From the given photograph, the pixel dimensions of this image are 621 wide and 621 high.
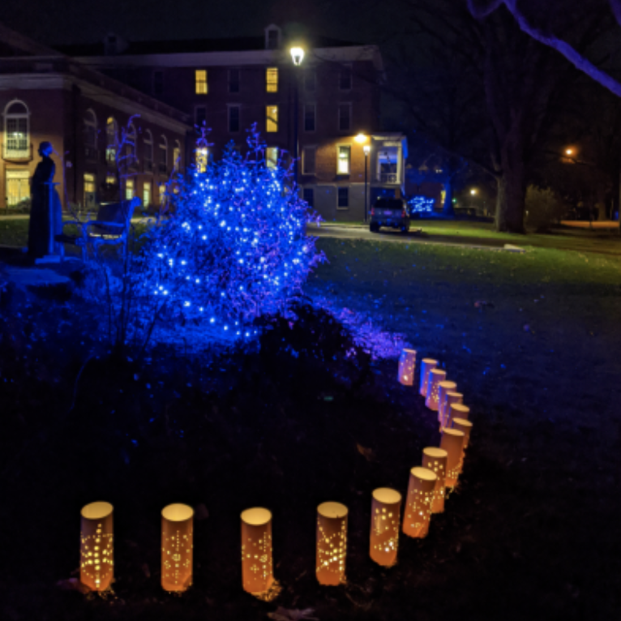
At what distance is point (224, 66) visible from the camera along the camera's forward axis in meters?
44.1

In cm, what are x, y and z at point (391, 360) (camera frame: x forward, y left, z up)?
(578, -81, -50)

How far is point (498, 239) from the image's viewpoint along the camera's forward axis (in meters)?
25.0

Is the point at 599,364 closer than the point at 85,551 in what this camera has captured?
No

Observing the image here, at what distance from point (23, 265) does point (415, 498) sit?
7.36m

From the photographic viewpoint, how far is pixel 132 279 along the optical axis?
6656 millimetres

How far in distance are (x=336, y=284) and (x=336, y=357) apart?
5682mm

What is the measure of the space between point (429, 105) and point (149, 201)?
26.7 m

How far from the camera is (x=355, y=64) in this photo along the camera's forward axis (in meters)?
42.7

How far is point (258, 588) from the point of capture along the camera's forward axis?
246cm

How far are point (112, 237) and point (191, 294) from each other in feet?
12.1

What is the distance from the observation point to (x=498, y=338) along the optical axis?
286 inches

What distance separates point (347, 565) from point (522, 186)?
30.3m

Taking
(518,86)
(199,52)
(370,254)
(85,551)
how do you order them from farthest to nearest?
(199,52) → (518,86) → (370,254) → (85,551)

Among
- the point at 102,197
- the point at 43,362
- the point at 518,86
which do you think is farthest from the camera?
the point at 102,197

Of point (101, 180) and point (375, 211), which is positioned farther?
point (101, 180)

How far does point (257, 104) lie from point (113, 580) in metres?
45.2

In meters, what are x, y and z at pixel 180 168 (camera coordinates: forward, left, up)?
(42.09, 9.56, 10.45)

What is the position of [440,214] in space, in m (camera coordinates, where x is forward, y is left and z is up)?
(56.84, -12.91, 9.53)

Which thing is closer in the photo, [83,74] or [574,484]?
[574,484]

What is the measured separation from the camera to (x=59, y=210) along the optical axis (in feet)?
28.3

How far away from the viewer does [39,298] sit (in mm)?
6410

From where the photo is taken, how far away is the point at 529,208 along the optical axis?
35469mm
